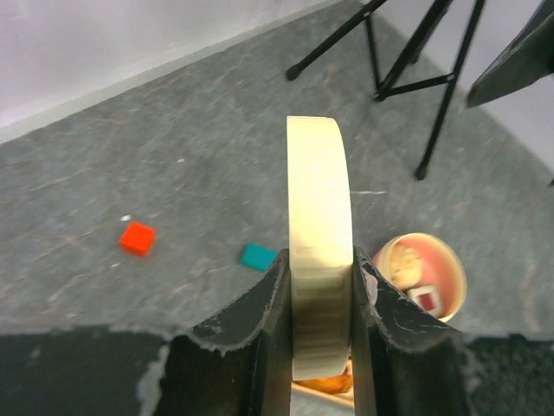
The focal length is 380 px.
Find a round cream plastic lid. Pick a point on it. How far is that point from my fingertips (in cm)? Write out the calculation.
Where the fingertips would meet: pixel (322, 256), depth ≈ 14.9 cm
Round cream plastic lid: pixel (319, 207), depth ≈ 12.2 cm
Forward = object depth - fingertip depth = 12.2 - 14.9 = -2.7 cm
Right of the fingertips ≈ 0.0 cm
Down from the fingertips ≈ -1.9 cm
Straight-line distance = √(forward² + right² + down²) = √((-2.7)² + 0.0² + (-1.9)²) = 3.3 cm
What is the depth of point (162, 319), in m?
0.383
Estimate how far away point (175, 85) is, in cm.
51.9
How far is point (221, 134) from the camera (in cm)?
50.8
